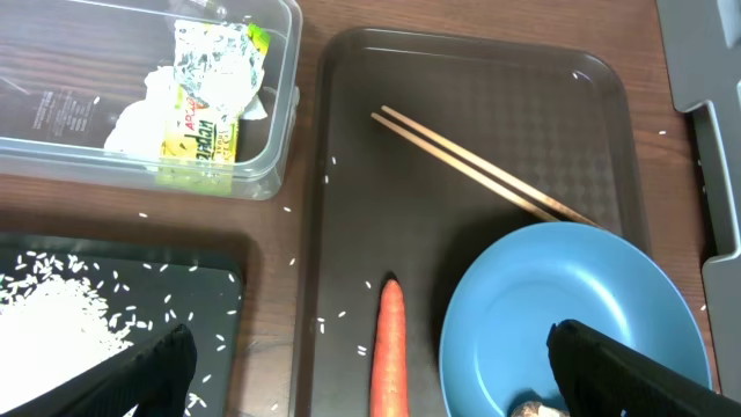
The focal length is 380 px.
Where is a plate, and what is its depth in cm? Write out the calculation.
Pixel: (559, 272)
Edges: (442, 331), (680, 297)
Size in the image = √((680 − 442)² + (331 − 297)²) = 240 px
Real size ≈ 18.4 cm
Depth = focal length × real size / size in the image = 380 × 18.4 / 240 = 29.1 cm
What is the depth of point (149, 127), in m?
0.291
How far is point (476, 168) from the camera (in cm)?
34.0
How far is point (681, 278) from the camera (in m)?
0.340
